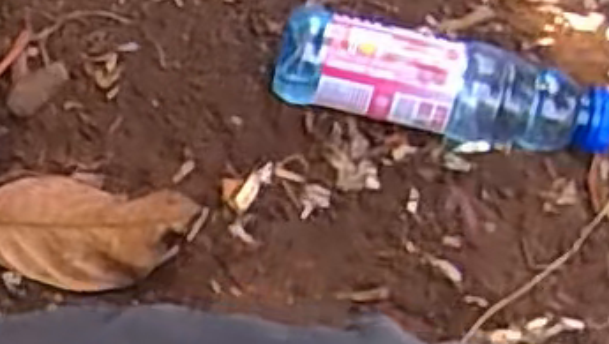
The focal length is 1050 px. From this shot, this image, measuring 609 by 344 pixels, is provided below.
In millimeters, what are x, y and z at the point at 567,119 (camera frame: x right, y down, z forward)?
(174, -36, 713)

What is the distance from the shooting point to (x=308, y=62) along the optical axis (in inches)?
27.25

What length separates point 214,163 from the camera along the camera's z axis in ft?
2.186

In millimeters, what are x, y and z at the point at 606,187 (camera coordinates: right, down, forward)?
(202, 10, 723)

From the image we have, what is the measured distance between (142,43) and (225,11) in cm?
7.5

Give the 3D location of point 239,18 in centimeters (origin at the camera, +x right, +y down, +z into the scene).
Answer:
(-4.8, -11.3, 76.9)

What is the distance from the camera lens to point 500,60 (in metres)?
0.704

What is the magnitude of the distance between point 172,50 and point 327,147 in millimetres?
134

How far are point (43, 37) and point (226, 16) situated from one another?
0.454 feet

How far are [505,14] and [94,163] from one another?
1.207 feet

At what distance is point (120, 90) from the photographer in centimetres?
69.5

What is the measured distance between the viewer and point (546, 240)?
2.243 ft

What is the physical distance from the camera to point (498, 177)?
2.334 feet

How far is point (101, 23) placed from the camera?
0.732 metres

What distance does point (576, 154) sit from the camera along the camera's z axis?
733 mm

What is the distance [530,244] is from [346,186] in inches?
4.74

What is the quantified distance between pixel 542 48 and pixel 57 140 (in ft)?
1.239

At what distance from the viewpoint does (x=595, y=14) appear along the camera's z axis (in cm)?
86.5
